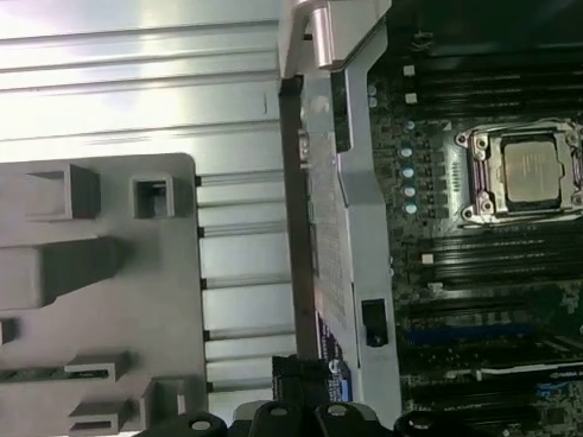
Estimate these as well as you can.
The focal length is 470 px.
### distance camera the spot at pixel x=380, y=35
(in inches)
8.5 in

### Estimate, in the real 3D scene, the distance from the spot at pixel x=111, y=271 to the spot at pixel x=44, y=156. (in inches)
4.1 in

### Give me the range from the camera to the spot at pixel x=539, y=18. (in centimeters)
29.6 cm

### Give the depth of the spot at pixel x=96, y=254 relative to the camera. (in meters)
0.313 m

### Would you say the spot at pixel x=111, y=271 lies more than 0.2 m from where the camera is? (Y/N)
Y

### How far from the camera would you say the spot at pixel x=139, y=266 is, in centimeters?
35.2 cm

